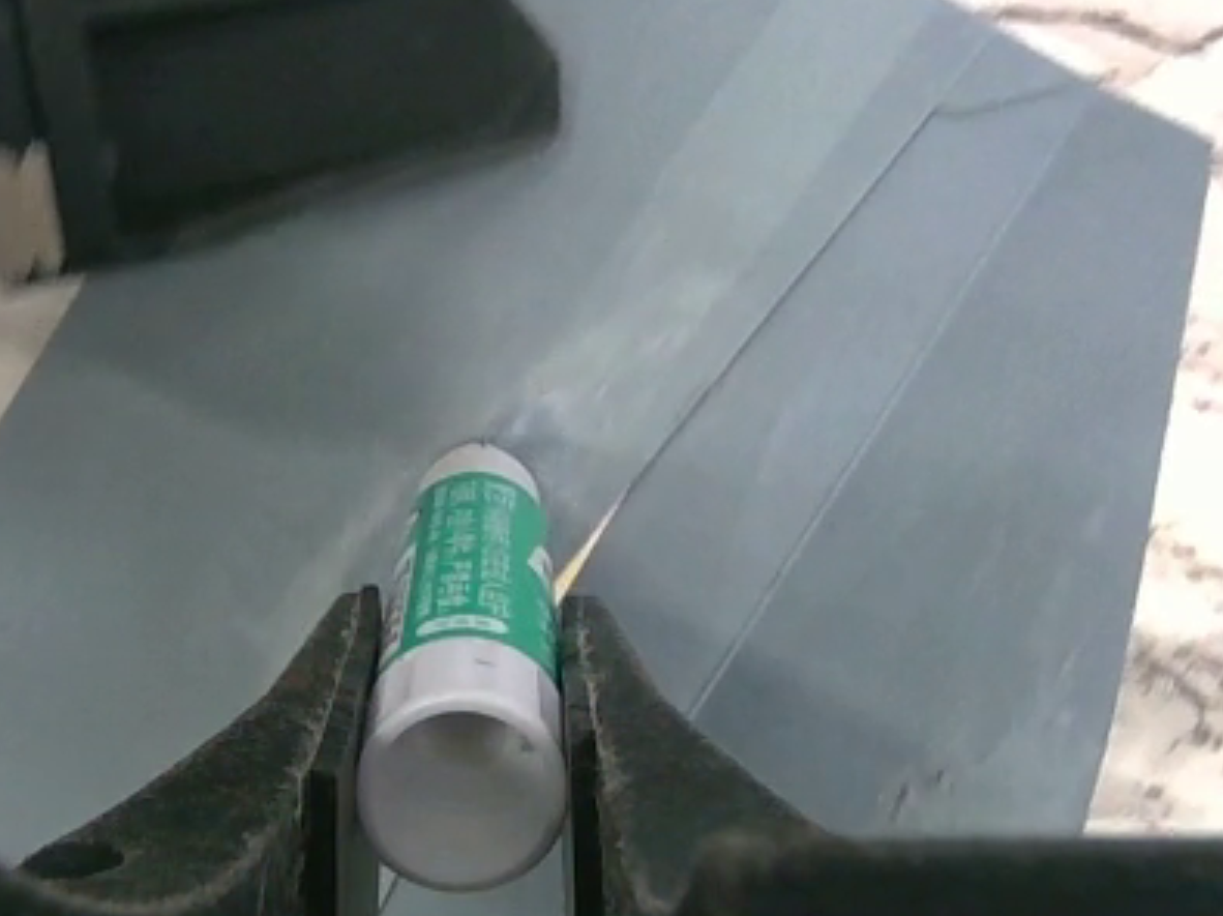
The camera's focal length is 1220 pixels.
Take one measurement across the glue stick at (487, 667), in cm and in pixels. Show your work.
Physical size ≈ 1.8 cm
Edges: (380, 667), (554, 667)
Apparent size = 554 − 380 = 174 px
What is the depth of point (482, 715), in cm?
11.5
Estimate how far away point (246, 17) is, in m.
0.132
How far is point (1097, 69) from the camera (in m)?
0.171
